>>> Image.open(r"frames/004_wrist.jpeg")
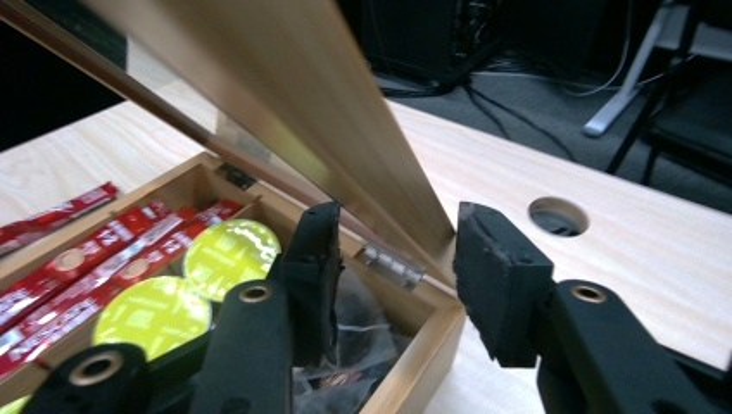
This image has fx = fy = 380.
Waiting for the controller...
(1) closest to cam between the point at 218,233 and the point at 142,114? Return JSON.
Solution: {"result": "point at 218,233"}
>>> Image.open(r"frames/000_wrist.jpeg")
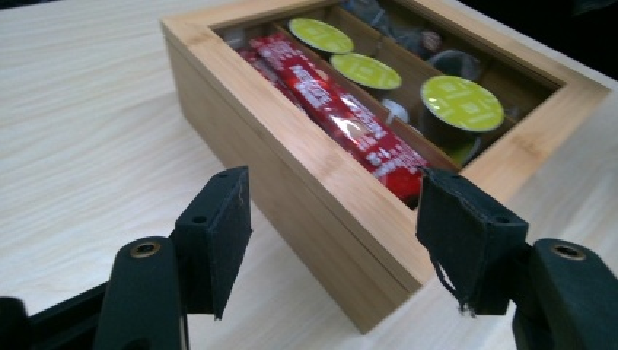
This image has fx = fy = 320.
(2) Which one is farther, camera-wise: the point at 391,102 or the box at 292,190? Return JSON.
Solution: {"result": "point at 391,102"}
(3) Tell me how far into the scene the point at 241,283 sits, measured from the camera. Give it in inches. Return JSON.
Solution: {"result_in": 7.8}
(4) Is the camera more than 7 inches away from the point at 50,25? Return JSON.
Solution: {"result": true}
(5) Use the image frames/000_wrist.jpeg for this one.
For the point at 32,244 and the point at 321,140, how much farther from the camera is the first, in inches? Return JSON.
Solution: {"result_in": 1.4}
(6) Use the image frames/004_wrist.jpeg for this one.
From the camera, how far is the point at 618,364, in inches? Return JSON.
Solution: {"result_in": 1.9}
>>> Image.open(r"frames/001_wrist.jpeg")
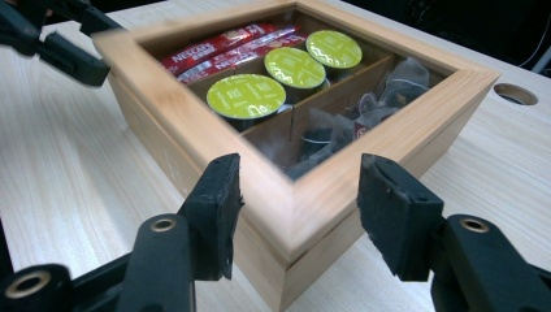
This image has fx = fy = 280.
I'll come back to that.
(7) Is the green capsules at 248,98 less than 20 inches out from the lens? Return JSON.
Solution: {"result": true}
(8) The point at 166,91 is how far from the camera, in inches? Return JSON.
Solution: {"result_in": 7.1}
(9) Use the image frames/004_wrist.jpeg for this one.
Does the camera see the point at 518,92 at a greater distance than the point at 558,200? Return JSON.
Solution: {"result": true}
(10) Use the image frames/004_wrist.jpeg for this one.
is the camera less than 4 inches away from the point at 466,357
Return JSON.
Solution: {"result": false}
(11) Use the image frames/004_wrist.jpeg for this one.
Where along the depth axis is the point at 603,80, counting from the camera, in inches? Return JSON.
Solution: {"result_in": 68.8}
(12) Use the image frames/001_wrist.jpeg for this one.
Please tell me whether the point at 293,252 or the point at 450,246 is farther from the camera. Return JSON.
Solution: {"result": "point at 293,252"}
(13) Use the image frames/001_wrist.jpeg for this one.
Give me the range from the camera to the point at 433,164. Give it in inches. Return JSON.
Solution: {"result_in": 10.3}
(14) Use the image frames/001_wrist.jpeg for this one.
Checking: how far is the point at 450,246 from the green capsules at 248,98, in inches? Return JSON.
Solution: {"result_in": 5.9}
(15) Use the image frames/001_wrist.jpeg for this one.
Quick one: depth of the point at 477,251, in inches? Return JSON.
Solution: {"result_in": 2.2}
